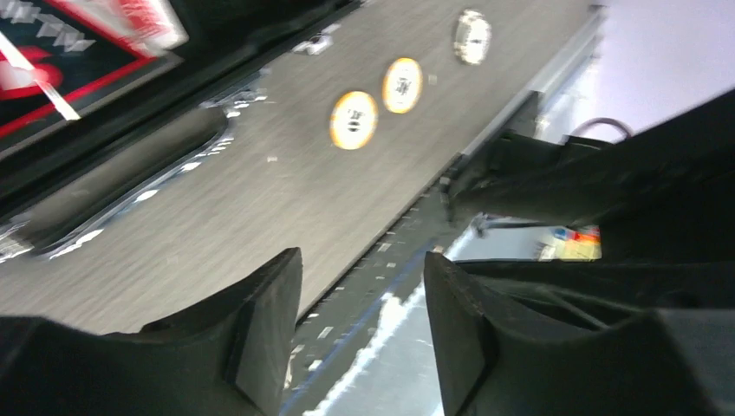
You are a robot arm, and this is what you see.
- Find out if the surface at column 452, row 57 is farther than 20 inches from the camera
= No
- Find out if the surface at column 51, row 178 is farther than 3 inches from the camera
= Yes
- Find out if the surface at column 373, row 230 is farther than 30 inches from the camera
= No
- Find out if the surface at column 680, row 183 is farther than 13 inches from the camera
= No
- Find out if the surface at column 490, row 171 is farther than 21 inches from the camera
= No
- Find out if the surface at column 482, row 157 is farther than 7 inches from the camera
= Yes
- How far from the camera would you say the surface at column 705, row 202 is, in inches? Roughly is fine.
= 5
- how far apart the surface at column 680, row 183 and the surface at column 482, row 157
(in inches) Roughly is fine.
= 11
